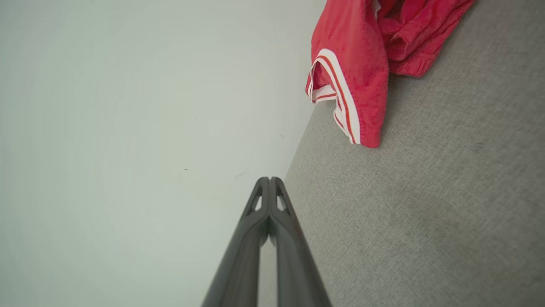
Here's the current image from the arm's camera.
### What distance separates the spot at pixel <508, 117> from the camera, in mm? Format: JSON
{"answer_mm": 118}

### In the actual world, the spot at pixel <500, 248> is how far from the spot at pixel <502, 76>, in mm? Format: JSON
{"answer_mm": 105}

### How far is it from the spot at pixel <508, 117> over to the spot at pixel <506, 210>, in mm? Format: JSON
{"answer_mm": 55}

